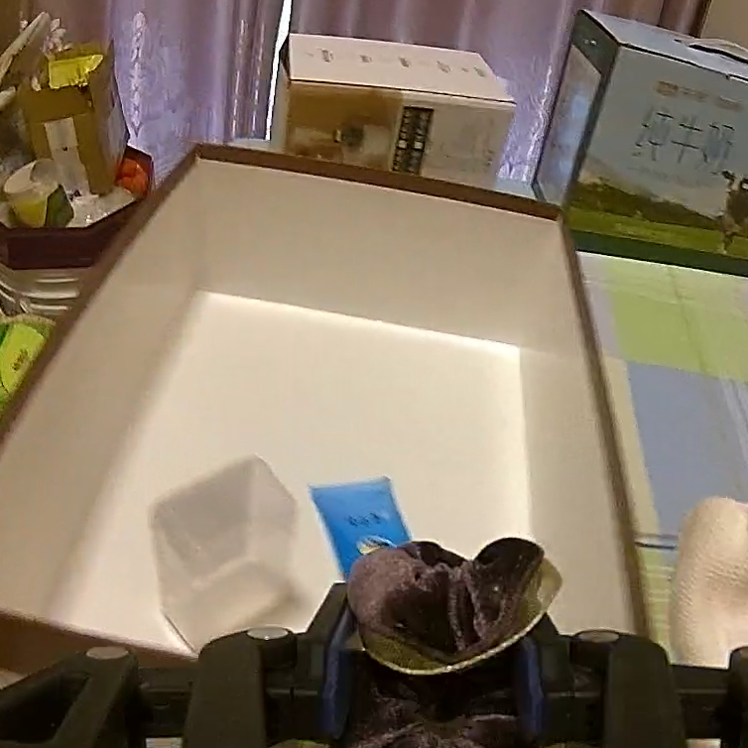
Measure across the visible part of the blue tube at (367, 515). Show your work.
True span ≈ 4.0 cm
Edge pixels: (327, 531), (396, 504)
Span in the image = √((396 − 327)² + (531 − 504)²) = 74 px
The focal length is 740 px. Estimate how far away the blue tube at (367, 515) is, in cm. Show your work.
Depth = focal length × true span / span in the image = 740 × 4.0 / 74 = 40.0 cm
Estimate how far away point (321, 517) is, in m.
0.382
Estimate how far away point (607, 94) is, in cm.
54.1
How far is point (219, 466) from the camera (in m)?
0.395
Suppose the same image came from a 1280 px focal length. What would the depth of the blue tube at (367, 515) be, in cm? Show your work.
Depth = focal length × true span / span in the image = 1280 × 4.0 / 74 = 69.2 cm
